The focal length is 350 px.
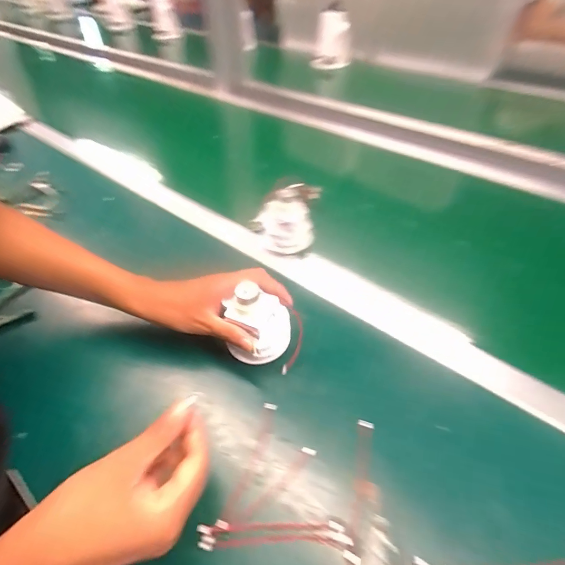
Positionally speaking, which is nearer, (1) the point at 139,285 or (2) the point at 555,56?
(1) the point at 139,285

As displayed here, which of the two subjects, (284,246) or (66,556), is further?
(284,246)

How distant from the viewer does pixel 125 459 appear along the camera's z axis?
9.16 inches

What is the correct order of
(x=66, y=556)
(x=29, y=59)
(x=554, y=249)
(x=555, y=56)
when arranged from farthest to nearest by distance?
(x=29, y=59), (x=555, y=56), (x=554, y=249), (x=66, y=556)

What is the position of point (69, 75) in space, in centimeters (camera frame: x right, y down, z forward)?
(-90.2, -87.8, 147.5)

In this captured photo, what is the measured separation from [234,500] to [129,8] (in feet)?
6.150

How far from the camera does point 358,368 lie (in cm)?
36.7

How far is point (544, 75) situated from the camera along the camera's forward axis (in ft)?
3.067

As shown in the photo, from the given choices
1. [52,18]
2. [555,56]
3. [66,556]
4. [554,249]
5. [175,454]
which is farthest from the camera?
[52,18]

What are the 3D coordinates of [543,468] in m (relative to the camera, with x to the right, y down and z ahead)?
(0.225, 0.160, 0.301)

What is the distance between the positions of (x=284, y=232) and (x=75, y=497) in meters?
0.360

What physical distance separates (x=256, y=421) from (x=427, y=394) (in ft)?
0.562

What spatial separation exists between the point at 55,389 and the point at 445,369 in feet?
1.344

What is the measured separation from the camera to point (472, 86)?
0.870m

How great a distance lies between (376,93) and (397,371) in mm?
920

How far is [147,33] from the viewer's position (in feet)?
4.795

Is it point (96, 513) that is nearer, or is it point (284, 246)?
point (96, 513)

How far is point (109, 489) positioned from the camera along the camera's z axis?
221mm

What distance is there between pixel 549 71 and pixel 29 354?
1.286 m

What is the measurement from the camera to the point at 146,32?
145.4 centimetres

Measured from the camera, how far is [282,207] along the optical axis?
467 millimetres

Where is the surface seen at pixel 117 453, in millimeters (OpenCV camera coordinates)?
(-111, 115, 234)

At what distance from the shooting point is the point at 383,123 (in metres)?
0.773
